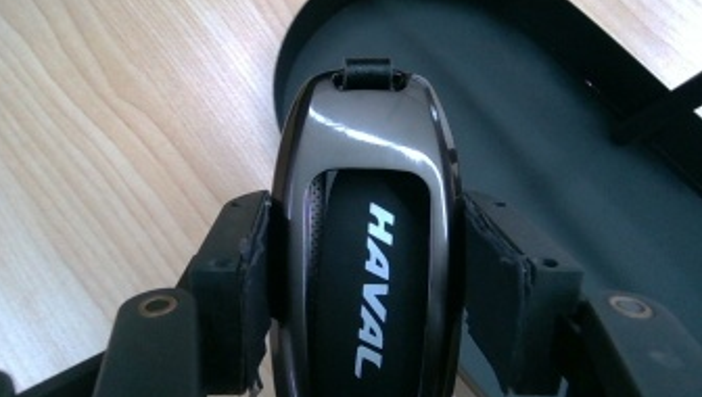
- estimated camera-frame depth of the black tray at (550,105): 0.241 meters
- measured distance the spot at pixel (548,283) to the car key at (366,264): 0.032 meters
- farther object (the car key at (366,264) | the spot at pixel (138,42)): the spot at pixel (138,42)
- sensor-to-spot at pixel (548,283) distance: 0.069 meters
